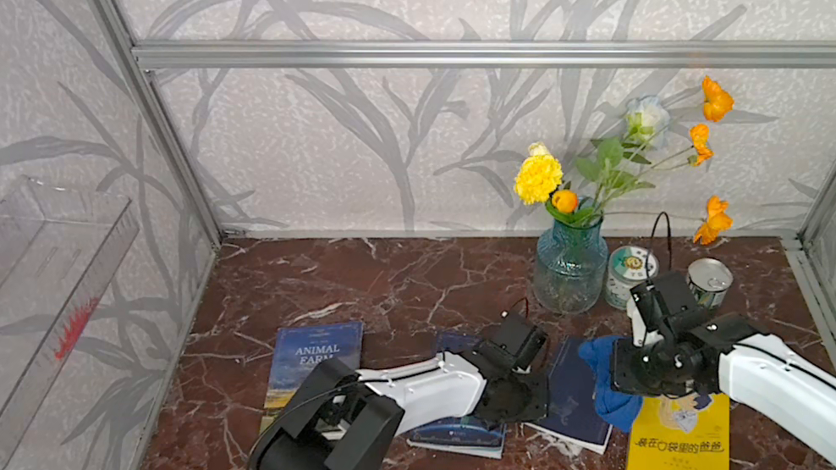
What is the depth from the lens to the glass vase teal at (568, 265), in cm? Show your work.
Edges: (531, 265), (604, 265)
Actual size ≈ 12.1 cm
Apparent size = 604 - 531 = 73 px
Focal length ≈ 620 px
Depth = focal length × actual size / apparent size = 620 × 12.1 / 73 = 102.8 cm
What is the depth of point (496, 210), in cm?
124.0
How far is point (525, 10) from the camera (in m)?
0.939
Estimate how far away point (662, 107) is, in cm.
103.3
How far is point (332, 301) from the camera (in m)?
1.139
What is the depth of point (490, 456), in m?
0.933
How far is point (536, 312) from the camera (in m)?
1.117
